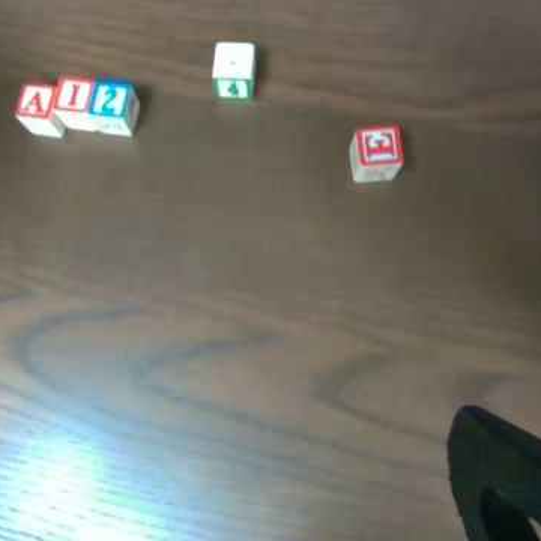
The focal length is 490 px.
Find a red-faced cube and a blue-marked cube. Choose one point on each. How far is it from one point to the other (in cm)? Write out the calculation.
Red-faced cube: pixel (33, 111), depth ≈ 38.3 cm
Blue-marked cube: pixel (116, 107), depth ≈ 37.5 cm
Offset across the image ≈ 6.7 cm
Depth offset = 38.3 - 37.5 = 0.8 cm
Total distance = sqrt(offset across the image^2 + depth offset^2) = sqrt(6.7^2 + 0.8^2) = 6.7 cm
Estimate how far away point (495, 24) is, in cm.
38.6
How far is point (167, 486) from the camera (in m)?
0.342
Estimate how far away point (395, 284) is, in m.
0.353
